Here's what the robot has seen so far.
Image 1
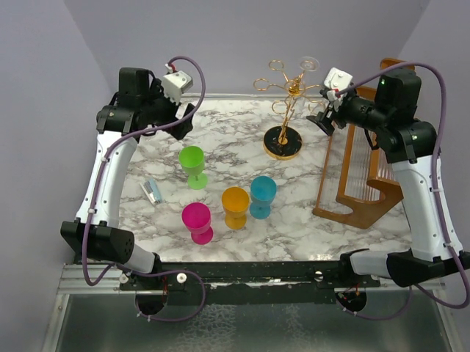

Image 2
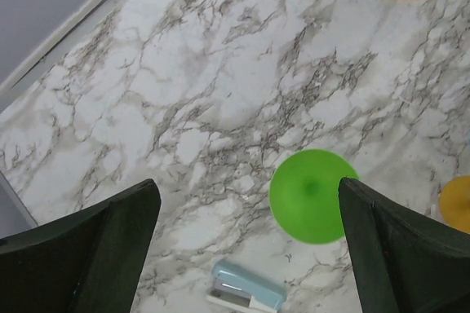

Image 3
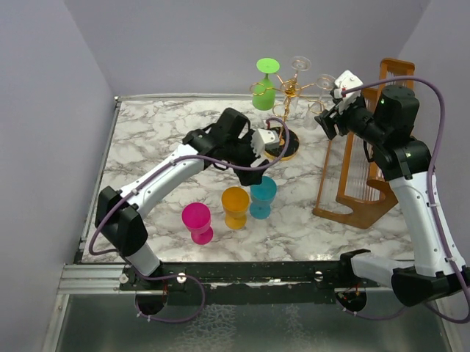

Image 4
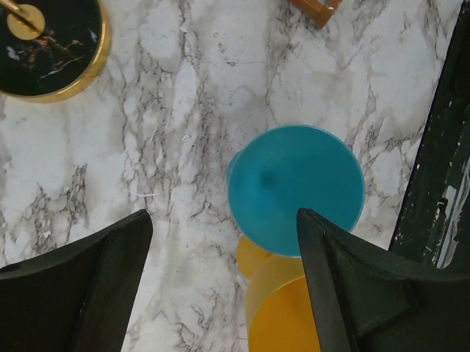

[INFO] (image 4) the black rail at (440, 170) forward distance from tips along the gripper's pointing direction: 6.0 in
